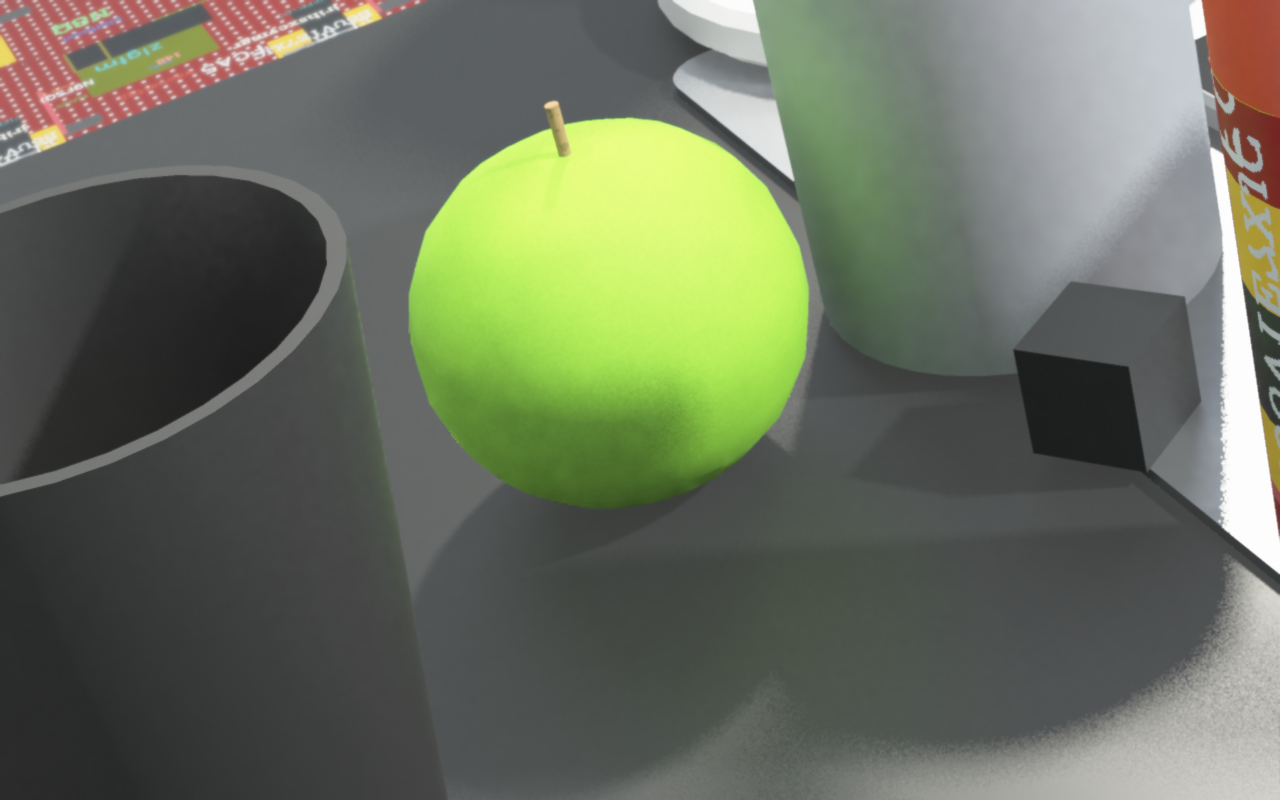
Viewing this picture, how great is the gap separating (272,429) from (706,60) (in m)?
0.31

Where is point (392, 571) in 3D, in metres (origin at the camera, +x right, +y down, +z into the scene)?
(-0.038, 0.026, 0.462)

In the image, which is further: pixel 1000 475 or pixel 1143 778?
pixel 1000 475

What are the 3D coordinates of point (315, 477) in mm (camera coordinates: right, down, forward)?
(-47, 11, 434)

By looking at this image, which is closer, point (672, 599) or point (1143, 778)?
point (1143, 778)

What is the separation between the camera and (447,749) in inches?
20.55

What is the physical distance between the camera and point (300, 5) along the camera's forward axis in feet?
9.15

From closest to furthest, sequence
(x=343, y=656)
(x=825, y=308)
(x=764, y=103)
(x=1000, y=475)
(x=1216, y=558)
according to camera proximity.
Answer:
(x=343, y=656), (x=1216, y=558), (x=1000, y=475), (x=825, y=308), (x=764, y=103)

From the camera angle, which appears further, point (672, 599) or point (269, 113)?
point (269, 113)

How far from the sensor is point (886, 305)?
57.7 cm

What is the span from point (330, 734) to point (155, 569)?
1.88 inches

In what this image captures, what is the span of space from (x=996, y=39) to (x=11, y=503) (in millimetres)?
210

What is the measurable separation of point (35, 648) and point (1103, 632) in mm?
182

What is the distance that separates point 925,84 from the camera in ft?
1.78

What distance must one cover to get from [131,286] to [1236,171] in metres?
0.18

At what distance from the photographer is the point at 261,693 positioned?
44.1 cm

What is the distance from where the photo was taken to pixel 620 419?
0.53m

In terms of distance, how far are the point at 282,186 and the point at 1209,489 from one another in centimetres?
17.4

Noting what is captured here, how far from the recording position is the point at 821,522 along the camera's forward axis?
0.55 meters

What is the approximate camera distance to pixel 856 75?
0.55 m

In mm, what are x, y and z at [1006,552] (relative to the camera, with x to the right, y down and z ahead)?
(65, 27, 532)

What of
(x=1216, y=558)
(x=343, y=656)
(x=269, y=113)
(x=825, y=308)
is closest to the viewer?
(x=343, y=656)

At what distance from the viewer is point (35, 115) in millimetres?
2722
